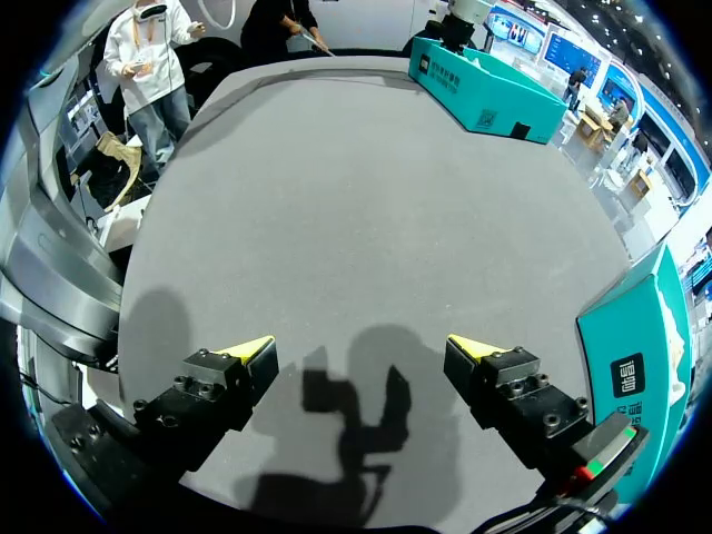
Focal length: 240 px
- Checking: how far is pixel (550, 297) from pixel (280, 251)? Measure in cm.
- 33.8cm
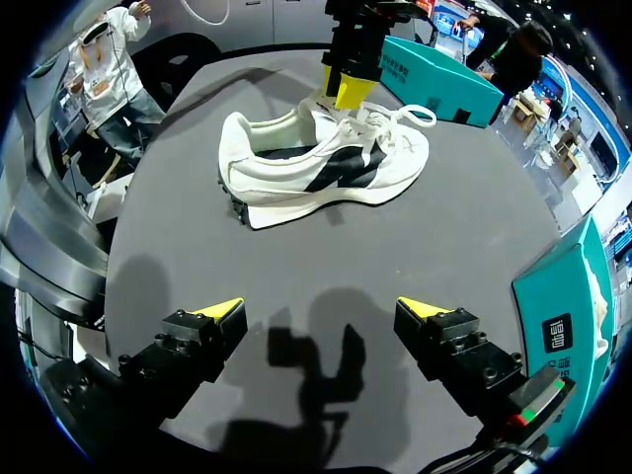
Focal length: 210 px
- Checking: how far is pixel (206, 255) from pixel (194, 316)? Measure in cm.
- 17.3cm
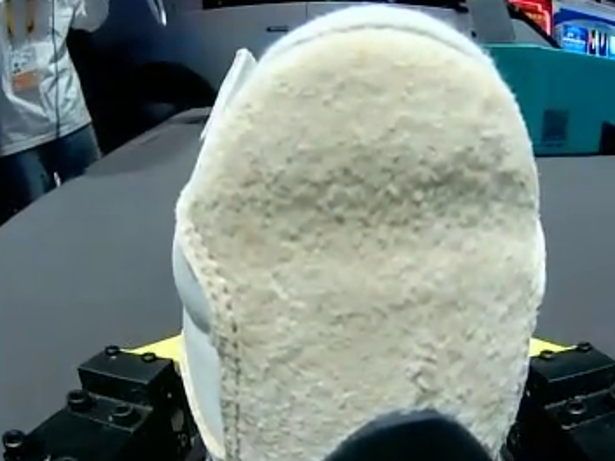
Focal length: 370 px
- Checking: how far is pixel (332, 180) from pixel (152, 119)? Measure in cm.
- 283.1cm
